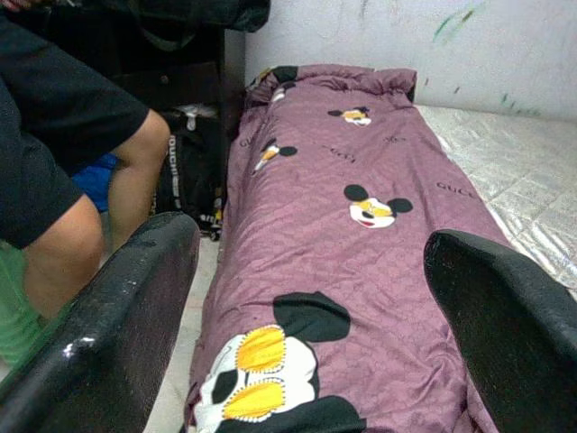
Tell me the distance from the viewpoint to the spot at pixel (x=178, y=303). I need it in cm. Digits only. 8.9
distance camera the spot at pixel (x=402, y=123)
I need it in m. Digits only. 1.125
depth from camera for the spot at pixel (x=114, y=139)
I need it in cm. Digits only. 81.3
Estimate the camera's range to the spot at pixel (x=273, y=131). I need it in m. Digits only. 1.010
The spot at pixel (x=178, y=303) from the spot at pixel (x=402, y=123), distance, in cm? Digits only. 114.2
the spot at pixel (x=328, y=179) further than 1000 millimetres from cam no
